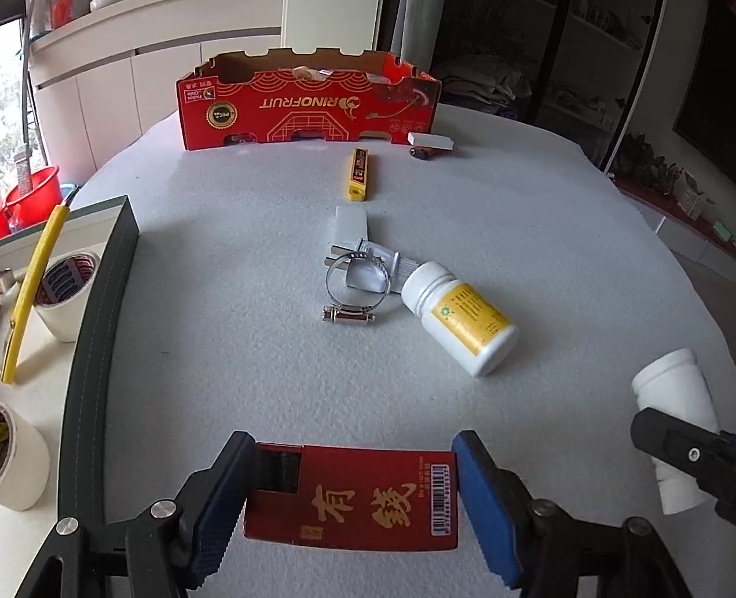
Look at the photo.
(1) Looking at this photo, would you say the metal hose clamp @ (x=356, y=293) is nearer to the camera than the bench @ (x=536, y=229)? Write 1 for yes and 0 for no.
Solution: 1
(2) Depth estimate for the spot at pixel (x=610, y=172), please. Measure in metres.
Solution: 1.383 metres
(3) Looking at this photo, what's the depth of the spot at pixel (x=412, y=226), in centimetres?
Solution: 27.7 centimetres
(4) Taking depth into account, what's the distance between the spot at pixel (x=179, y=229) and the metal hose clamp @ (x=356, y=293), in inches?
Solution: 5.9 inches
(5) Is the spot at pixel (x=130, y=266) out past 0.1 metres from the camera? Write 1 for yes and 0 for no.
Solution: 1
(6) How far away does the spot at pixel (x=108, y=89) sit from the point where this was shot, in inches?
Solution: 35.5 inches
